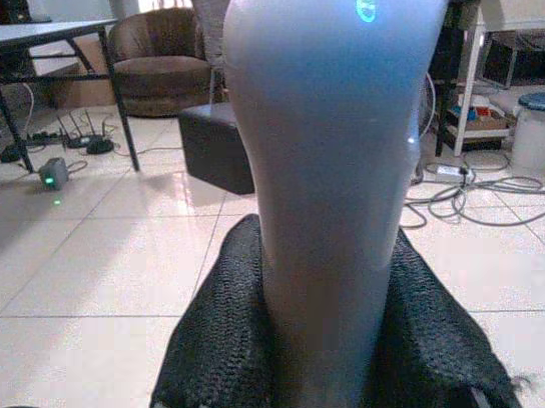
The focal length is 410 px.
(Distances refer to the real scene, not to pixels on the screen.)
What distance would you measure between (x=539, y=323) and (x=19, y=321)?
1.240 metres

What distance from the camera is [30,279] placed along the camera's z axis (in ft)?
3.808

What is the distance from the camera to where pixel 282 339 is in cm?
6.3

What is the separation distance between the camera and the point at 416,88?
0.208ft

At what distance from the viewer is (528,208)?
1339 mm

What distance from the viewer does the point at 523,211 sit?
1.322 m

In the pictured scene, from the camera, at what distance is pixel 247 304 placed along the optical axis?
2.40 inches

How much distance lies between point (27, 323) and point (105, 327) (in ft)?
0.683

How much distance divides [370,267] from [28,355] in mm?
1083

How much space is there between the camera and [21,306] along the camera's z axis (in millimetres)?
1060

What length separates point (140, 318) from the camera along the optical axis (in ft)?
3.261

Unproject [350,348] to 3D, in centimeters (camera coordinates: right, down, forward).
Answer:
(1.2, 2.2, 6.1)

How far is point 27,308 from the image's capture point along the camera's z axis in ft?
3.460

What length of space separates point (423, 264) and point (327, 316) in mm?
23

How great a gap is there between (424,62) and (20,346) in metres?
1.126

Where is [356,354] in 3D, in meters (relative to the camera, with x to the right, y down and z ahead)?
(0.013, 0.023, 0.062)

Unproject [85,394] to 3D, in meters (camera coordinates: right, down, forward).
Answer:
(-0.377, 0.386, 0.822)
